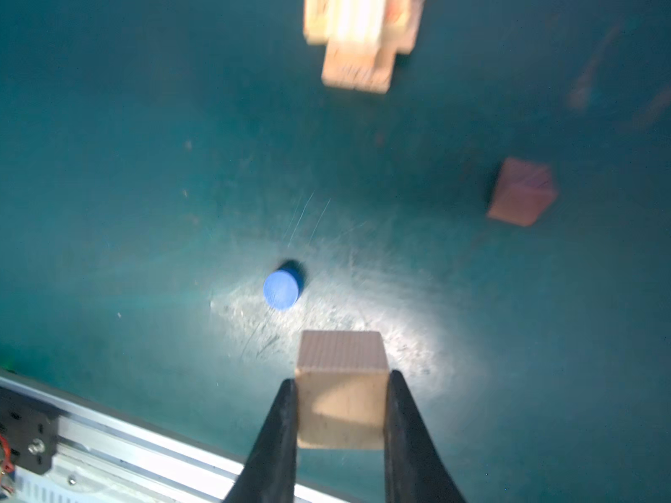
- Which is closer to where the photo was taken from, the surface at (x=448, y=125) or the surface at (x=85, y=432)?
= surface at (x=448, y=125)
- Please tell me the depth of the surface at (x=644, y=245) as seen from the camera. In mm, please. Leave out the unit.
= 198
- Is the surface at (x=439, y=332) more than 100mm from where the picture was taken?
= Yes.
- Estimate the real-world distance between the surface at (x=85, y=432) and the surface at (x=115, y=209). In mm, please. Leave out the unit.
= 227
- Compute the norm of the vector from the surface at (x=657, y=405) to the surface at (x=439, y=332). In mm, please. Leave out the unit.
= 148
